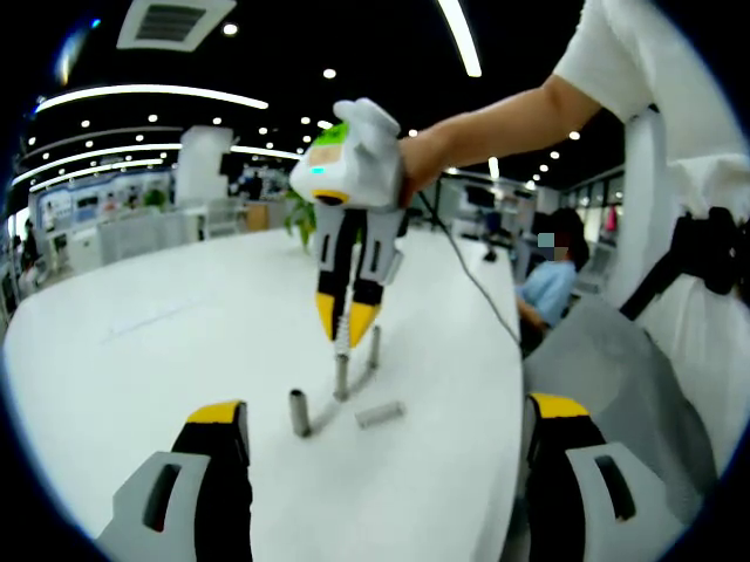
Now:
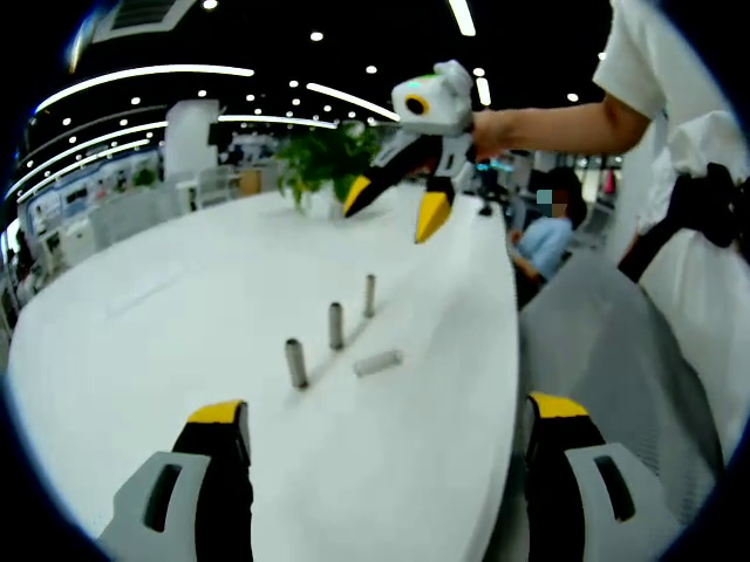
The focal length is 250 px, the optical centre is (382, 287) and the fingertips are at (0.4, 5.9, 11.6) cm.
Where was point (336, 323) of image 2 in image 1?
[341, 374]
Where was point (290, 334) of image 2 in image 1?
[293, 383]
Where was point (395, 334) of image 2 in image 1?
[399, 385]
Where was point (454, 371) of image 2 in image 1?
[457, 423]
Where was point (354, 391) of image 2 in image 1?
[357, 442]
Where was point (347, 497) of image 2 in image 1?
[348, 540]
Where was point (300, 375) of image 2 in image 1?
[303, 424]
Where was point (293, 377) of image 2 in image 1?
[296, 426]
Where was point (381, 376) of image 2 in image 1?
[385, 428]
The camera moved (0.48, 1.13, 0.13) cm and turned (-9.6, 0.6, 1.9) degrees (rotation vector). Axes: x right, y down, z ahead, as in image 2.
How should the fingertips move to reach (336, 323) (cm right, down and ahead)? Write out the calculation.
Match in image 1: (341, 374)
Lens distortion: small
With the camera's turn undone = (341, 374) rotated by (9.6, -0.6, -1.9) degrees = (342, 331)
Disparity in y = 331 - 323 = 8 px, too small to triangulate
Depth by eye ≈ 25.3 cm
Right of the camera ≈ -4.7 cm
Down from the camera ≈ 3.8 cm
From the fingertips = (right, down, depth) - fingertips = (-4.7, 3.8, 25.3) - (0.4, 5.9, 11.6) = (-5.1, -2.1, 13.7) cm
Would closing now pinch that exact spot? no
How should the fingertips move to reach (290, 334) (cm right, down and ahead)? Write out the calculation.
Match in image 1: (293, 383)
Lens distortion: small
With the camera's turn undone = (293, 383) rotated by (9.6, -0.6, -1.9) degrees = (297, 340)
Disparity in x = 297 - 290 = 7 px, too small to triangulate
Depth by eye ≈ 28.3 cm
Right of the camera ≈ -11.2 cm
Down from the camera ≈ 5.7 cm
From the fingertips = (right, down, depth) - fingertips = (-11.2, 5.7, 28.3) - (0.4, 5.9, 11.6) = (-11.6, -0.2, 16.7) cm
Would closing now pinch that exact spot? no
